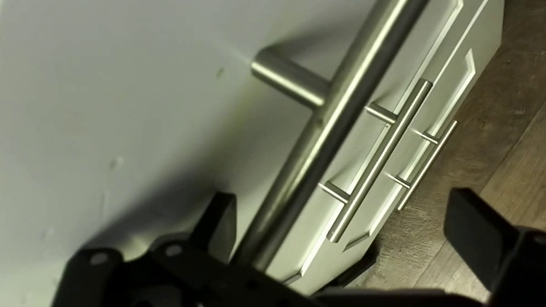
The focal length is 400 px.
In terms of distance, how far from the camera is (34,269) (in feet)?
0.346

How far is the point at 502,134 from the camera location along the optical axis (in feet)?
2.614

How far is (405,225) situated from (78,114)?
2.769 feet

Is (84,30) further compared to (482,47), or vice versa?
(482,47)

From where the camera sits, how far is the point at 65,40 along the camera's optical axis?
0.265ft

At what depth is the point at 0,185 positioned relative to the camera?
0.086 meters

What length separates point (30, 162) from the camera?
0.089m

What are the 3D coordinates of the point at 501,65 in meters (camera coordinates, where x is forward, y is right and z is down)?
(0.810, 0.454, -0.174)

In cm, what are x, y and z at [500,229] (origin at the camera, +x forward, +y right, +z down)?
(12.7, 7.2, 2.4)

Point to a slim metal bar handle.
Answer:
[351, 84]

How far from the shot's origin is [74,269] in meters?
0.101

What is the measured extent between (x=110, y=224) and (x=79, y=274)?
0.073 feet

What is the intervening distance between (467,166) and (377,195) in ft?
1.185

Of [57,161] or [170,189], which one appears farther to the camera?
[170,189]

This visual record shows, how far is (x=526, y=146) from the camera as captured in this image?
778mm

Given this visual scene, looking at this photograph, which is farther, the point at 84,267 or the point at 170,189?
the point at 170,189

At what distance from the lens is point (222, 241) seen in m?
0.134
